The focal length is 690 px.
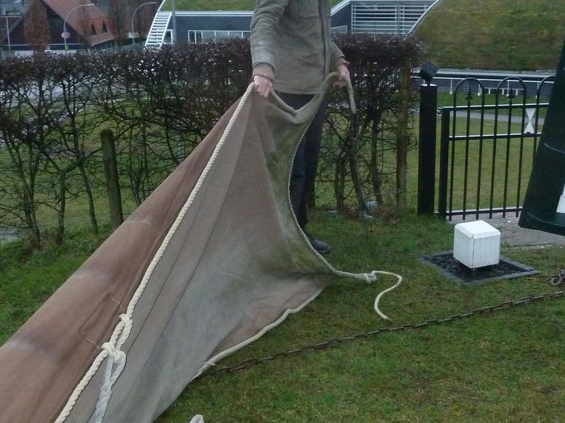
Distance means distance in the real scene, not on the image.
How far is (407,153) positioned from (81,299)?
375cm

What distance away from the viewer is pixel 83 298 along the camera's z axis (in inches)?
97.8

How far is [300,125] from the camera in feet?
12.3

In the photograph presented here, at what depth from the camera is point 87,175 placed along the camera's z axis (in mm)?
4983

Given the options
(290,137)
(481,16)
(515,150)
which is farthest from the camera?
(481,16)

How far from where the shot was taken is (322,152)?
550cm

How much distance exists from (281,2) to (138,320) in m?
2.04

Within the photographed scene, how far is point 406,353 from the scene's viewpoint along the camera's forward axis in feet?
10.7

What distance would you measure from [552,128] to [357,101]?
249cm

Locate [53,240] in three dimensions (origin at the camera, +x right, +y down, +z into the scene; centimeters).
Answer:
(-167, 21, 505)

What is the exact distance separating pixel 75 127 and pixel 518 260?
3.15 meters

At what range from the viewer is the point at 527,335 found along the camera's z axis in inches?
134

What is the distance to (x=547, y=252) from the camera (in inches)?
184

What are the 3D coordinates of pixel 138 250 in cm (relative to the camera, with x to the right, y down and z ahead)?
(-56, 15, 267)

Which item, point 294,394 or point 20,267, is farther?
point 20,267

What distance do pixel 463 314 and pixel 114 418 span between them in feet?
6.60

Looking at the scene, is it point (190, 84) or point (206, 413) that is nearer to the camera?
point (206, 413)

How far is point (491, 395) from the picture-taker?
286 cm

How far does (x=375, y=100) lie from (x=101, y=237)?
236cm

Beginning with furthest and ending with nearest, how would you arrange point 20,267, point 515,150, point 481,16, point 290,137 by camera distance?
point 481,16 → point 515,150 → point 20,267 → point 290,137

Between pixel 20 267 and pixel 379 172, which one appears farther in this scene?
pixel 379 172

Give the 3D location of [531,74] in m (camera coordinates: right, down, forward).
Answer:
(8.76, -4.81, 23.80)

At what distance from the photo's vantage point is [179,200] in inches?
112
